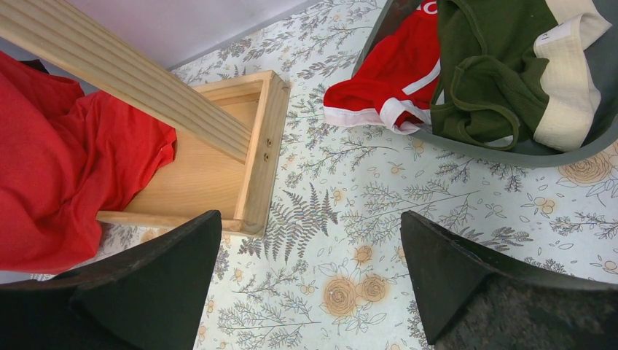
Measuring the wooden beam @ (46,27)'s sideways offset from the gripper along the camera's left-to-right axis, is it negative or positive? Answer: Negative
After a quarter turn to the left, which edge would the grey tray @ (599,51) be closer to, the top or bottom? Answer: Top
